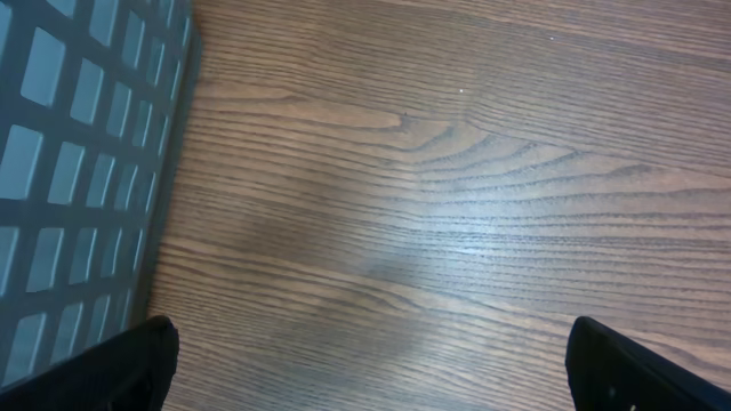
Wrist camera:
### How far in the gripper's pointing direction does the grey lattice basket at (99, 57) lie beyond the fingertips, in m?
0.104 m.

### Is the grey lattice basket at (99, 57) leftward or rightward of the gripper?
Left.

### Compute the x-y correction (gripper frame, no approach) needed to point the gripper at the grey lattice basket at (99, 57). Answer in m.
0.118 m to the left, 0.060 m up.

